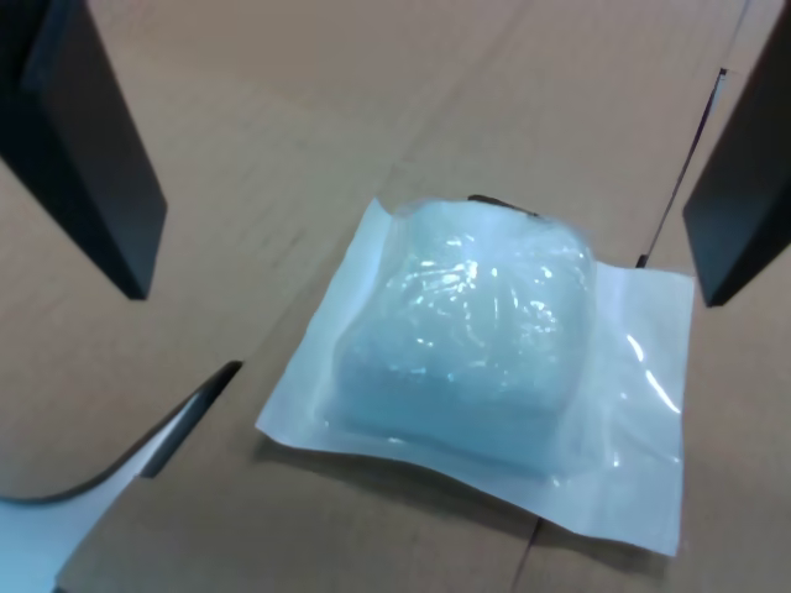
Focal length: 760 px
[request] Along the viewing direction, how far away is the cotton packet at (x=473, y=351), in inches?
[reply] around 5.9 inches
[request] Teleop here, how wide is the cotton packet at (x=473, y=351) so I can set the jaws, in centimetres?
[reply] around 6.1 centimetres
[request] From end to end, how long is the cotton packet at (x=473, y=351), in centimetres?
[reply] around 8.6 centimetres
